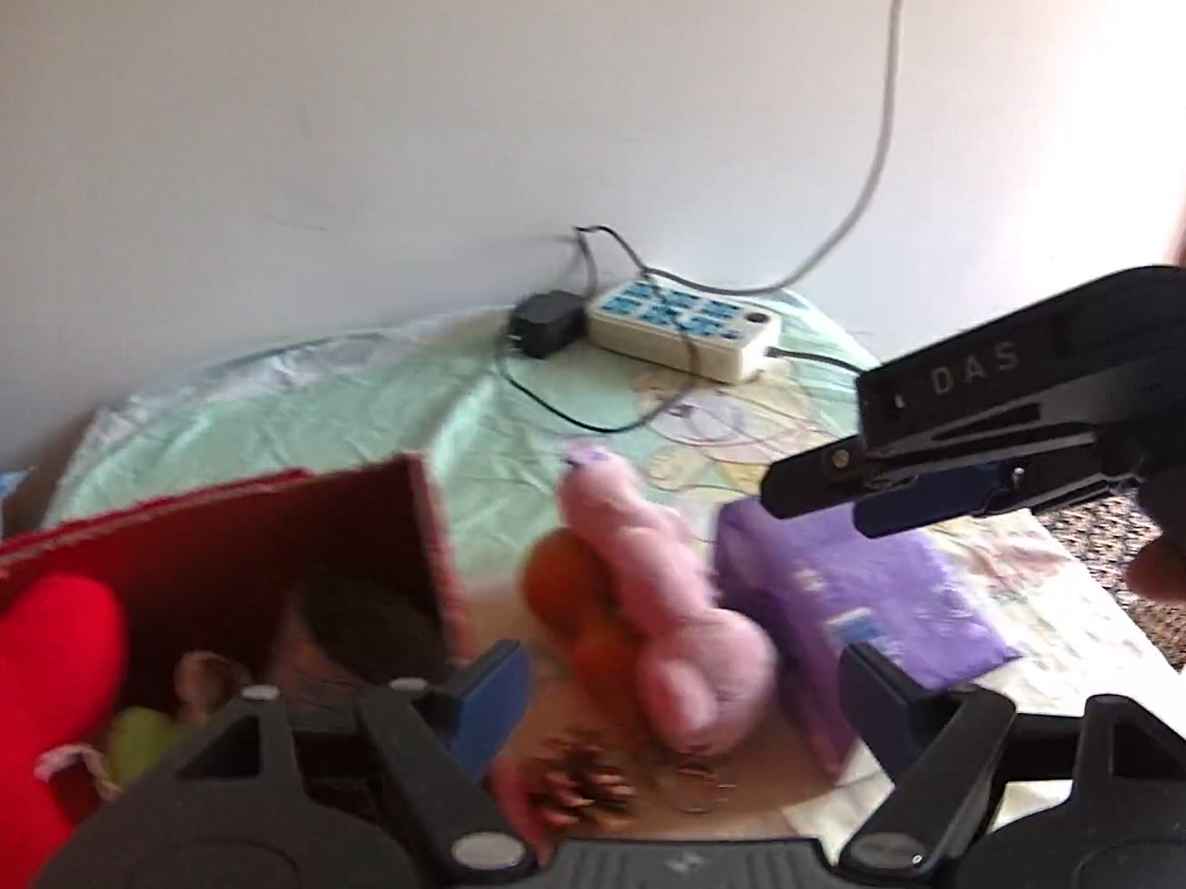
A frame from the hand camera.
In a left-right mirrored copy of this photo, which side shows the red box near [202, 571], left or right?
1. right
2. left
1.
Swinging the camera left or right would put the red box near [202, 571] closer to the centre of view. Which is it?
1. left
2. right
1.
